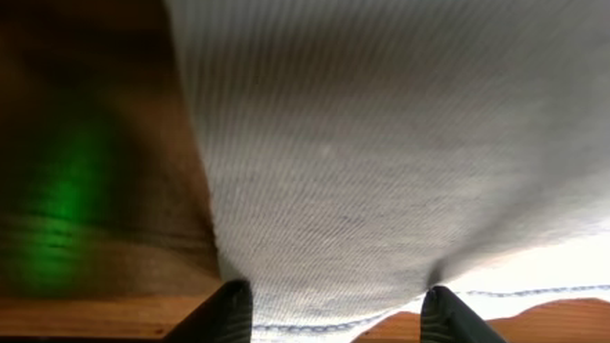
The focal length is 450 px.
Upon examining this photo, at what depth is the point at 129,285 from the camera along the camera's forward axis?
95 millimetres

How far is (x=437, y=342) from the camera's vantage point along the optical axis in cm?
8.1

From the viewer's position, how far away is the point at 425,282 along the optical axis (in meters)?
0.096

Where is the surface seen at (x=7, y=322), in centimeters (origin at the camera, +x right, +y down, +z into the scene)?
(-7.0, 3.5, 11.3)

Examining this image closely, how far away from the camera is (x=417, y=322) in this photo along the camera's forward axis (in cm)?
15.3

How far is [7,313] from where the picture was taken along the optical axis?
4.19 inches

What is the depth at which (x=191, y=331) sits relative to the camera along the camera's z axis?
2.85 inches

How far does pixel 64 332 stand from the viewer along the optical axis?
4.90 inches

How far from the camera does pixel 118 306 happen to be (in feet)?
0.355

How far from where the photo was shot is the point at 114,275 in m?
0.089

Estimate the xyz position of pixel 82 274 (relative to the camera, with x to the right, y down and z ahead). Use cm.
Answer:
(-4.1, 1.9, 8.7)
